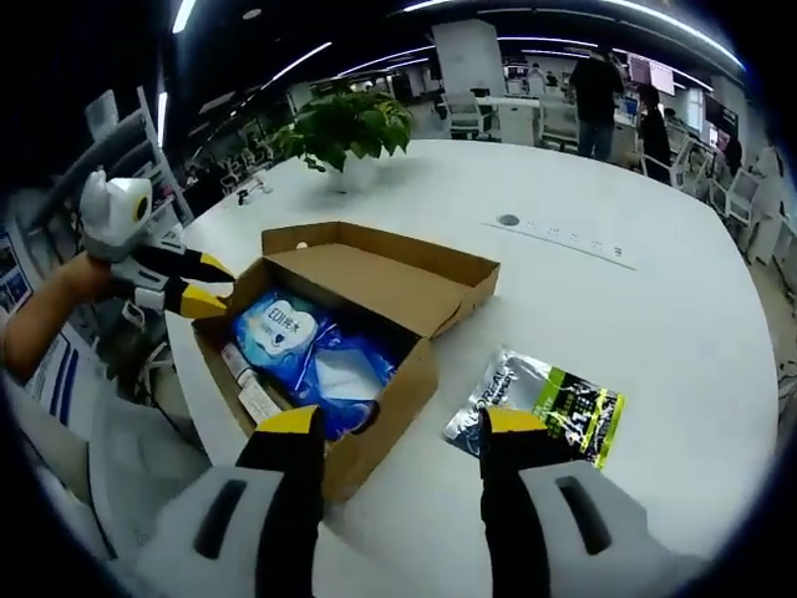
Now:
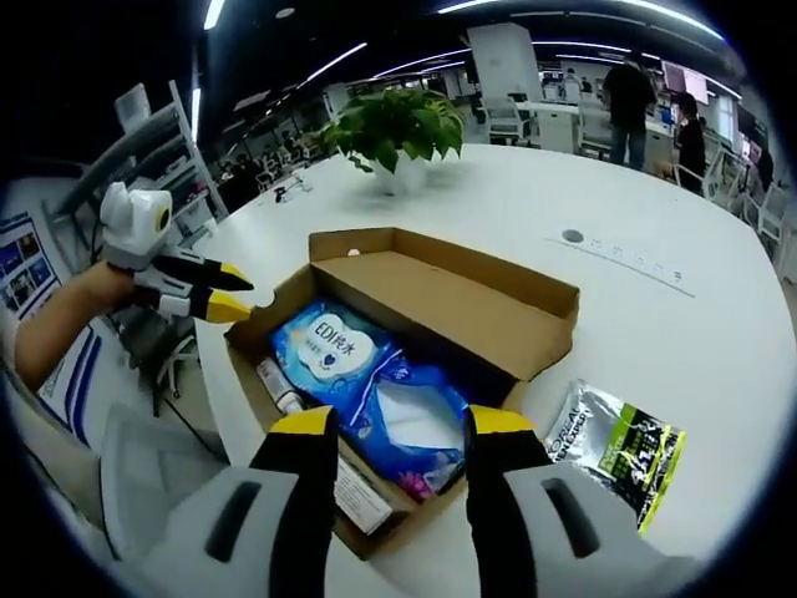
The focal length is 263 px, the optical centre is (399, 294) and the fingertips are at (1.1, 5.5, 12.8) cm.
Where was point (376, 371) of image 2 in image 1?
[315, 342]
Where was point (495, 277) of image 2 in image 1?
[421, 258]
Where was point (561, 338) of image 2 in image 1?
[466, 302]
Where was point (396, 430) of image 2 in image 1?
[330, 390]
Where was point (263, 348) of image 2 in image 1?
[226, 334]
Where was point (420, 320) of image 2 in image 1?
[351, 298]
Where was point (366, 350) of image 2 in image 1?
[309, 327]
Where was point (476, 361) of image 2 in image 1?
[391, 326]
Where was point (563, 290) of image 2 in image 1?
[482, 265]
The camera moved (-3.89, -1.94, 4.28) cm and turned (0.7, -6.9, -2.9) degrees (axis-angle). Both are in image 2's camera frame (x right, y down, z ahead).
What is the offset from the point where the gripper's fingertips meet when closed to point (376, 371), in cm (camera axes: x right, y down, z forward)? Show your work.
Match in image 1: (315, 342)
Lens distortion: small
Without the rotation = (315, 342) rotated by (-0.7, 6.9, 2.9) degrees = (346, 340)
Disparity in y = 340 - 371 = -31 px
Pixels from centre = 340 - 294 = 46 px
Depth = (focal length * move down - pixels from centre * move ahead) / disparity = (263 * (-1.94) - 46 * 4.28) / (-31) = (-510.22 - 196.88) / (-31) = -707.1 / (-31) = 22.8 cm
Right of the camera ≈ -2.0 cm
Down from the camera ≈ 6.9 cm
Offset = (right, down, depth) - fingertips = (-2.0, 6.9, 22.8) - (1.1, 5.5, 12.8) = (-3.1, 1.4, 10.0) cm
Would the fingertips close on that exact spot? no
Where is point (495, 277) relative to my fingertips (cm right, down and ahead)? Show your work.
Match in image 1: (421, 258)
Lens distortion: too large to triangulate
Depth by eye ≈ 31.2 cm
Right of the camera ≈ 11.9 cm
Down from the camera ≈ -2.1 cm
Offset = (right, down, depth) - fingertips = (11.9, -2.1, 31.2) - (1.1, 5.5, 12.8) = (10.8, -7.6, 18.4) cm
Would the fingertips close on that exact spot? no
